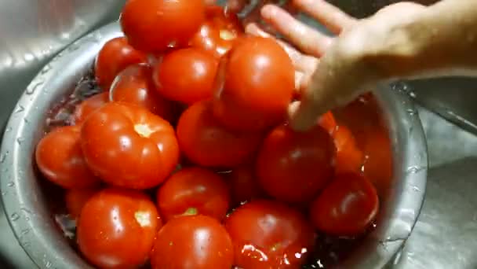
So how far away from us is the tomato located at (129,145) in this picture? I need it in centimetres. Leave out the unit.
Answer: 59.2
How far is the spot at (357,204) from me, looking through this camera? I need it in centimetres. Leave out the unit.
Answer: 60.1
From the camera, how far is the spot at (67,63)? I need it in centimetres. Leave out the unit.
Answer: 72.4
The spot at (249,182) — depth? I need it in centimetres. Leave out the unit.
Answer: 64.3
